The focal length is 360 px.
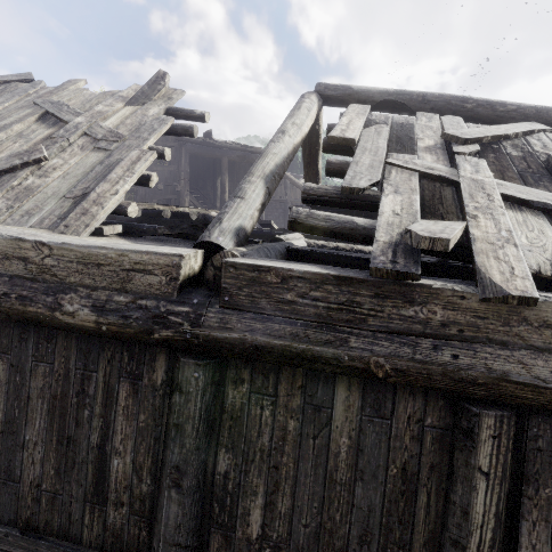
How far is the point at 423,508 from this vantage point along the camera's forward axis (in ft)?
9.52

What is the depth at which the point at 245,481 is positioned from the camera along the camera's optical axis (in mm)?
3191

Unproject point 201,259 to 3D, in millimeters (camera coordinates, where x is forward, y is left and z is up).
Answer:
(3542, 712, 162)

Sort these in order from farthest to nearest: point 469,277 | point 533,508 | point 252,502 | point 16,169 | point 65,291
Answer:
1. point 16,169
2. point 469,277
3. point 65,291
4. point 252,502
5. point 533,508

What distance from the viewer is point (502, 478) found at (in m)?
2.65

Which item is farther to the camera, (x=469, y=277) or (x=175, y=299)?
(x=469, y=277)

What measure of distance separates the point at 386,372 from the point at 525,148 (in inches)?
169

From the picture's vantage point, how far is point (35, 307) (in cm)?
346

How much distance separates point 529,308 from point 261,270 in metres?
2.04

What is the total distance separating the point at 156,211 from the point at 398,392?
809 cm

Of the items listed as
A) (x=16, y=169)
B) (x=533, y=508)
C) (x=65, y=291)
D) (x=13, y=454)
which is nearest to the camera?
(x=533, y=508)

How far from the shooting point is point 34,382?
3.66 metres

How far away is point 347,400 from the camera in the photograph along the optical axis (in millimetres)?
2960

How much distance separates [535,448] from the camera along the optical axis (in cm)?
266

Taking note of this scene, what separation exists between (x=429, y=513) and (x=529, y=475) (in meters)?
0.81

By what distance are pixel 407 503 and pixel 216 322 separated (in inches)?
83.4

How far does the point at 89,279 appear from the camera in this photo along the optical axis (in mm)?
3407

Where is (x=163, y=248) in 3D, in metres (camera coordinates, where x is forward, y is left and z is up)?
(3.53, 1.07, 0.27)

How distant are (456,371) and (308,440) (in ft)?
4.32

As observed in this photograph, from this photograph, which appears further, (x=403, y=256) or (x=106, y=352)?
(x=106, y=352)

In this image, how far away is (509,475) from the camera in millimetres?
2713

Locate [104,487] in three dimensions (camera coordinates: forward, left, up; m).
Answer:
(3.54, 1.60, -1.97)

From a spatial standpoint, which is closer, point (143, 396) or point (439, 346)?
point (439, 346)
